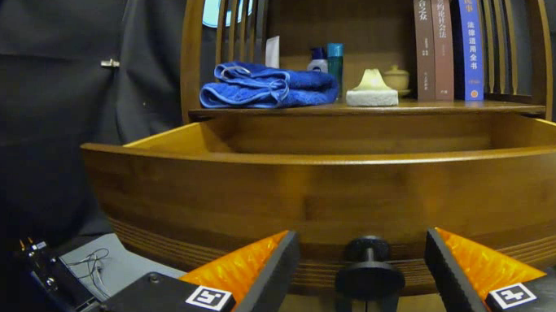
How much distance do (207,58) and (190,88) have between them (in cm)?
71.1

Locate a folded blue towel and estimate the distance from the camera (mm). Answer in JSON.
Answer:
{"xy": [267, 86], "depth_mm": 355}

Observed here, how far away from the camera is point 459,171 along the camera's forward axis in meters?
0.120

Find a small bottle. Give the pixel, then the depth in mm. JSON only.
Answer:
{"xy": [334, 64], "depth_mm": 539}

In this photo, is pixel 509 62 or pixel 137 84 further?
pixel 137 84

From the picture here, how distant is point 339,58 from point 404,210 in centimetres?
48.7

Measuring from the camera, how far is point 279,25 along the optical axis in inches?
24.53

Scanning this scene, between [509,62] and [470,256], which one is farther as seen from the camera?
[509,62]

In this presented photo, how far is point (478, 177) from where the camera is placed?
11.7 cm

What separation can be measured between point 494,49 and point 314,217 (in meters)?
0.517

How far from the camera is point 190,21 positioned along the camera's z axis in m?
0.346

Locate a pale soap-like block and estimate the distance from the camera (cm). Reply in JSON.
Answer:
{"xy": [371, 90], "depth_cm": 32.7}

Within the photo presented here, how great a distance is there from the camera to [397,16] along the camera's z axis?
0.522 metres

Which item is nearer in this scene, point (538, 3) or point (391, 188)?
point (391, 188)

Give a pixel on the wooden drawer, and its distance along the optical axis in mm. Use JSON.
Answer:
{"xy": [366, 196], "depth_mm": 140}

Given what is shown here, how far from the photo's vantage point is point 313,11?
1.923 feet

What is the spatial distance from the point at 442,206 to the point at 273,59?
542 mm

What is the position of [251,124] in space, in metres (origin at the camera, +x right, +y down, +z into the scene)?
(-0.045, -0.058, 0.443)

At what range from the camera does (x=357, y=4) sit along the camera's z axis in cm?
54.5

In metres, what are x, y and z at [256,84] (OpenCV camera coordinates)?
(-0.035, -0.112, 0.365)

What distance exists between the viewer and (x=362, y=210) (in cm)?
14.4
